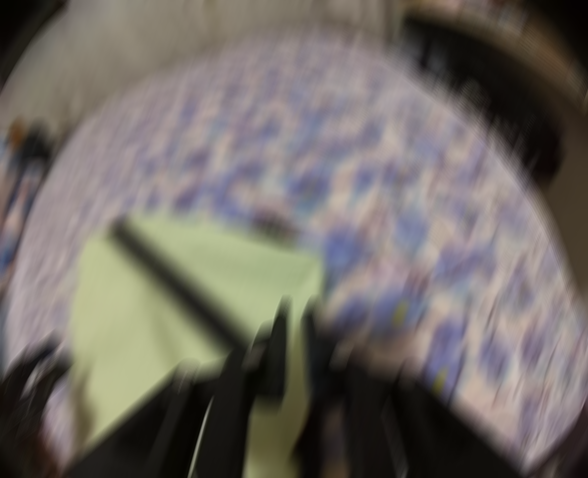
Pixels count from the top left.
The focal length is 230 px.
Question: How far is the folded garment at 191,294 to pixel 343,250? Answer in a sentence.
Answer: In the real scene, the folded garment at 191,294 and pixel 343,250 are separated by 0.139 m, point to point.

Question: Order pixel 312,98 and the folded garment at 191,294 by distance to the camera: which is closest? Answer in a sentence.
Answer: Measured from the camera, the closer of pixel 312,98 and the folded garment at 191,294 is the folded garment at 191,294.

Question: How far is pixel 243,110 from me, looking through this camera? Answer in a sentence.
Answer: The distance from the camera to pixel 243,110 is 0.341 m.

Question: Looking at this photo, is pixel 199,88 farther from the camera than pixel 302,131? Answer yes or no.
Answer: yes

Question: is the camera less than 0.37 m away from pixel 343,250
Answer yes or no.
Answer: yes

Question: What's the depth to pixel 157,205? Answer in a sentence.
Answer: Pixel 157,205 appears at a camera distance of 0.270 m.

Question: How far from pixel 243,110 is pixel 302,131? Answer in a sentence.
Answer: Pixel 302,131 and pixel 243,110 are 0.140 m apart.

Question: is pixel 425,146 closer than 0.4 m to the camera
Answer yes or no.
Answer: yes

